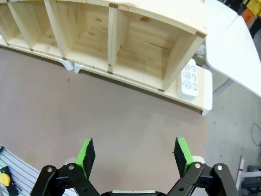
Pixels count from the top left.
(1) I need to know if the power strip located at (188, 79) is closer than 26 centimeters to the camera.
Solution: no
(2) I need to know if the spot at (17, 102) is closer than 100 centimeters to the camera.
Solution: yes
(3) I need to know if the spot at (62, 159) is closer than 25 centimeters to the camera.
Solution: no
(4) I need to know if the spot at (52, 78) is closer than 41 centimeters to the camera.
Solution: no
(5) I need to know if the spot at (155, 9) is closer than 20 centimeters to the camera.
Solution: no
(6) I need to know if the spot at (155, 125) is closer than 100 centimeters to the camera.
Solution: yes
